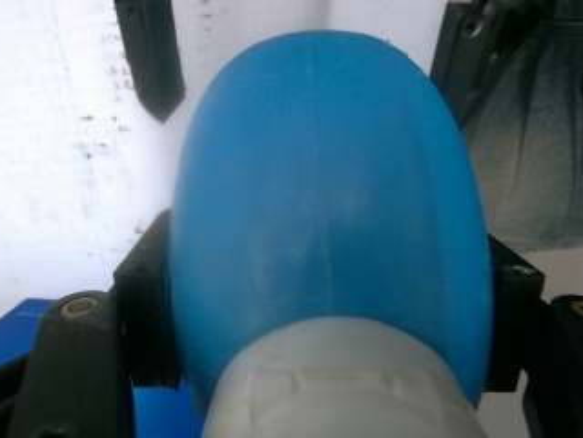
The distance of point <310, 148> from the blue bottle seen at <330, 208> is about 1.2cm.
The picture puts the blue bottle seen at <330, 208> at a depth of 6.9cm.
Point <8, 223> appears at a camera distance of 35.3cm.
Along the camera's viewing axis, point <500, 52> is 44.7cm out.
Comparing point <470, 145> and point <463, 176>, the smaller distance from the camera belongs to point <463, 176>.
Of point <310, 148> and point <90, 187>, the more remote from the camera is point <90, 187>.
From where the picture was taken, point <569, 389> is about 6.4cm away.
